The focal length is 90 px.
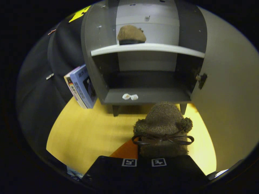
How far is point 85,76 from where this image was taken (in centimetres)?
37.4

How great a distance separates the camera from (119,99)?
11.96 inches

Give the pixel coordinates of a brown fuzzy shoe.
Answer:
(163,126)

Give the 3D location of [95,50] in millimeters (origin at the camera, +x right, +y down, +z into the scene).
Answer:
(-106, -151, 207)

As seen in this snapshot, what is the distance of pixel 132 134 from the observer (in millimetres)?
305

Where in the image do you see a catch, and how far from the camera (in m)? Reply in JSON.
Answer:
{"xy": [202, 80], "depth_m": 0.197}

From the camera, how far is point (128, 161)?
0.061 meters

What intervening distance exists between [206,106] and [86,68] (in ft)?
1.661

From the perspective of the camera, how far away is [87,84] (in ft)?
1.320

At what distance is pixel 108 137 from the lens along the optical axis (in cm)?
30.5

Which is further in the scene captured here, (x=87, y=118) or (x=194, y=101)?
(x=87, y=118)

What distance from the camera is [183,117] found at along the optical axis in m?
0.326

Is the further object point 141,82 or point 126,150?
point 141,82

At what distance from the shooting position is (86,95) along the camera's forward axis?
15.68 inches

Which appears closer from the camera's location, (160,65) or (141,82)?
(141,82)

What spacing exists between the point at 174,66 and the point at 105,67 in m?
0.392

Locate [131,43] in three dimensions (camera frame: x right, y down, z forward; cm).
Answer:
(-0.3, -18.0, 21.3)

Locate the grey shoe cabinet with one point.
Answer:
(90, 40)

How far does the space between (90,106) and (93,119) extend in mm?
85

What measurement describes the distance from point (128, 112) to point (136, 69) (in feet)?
0.963
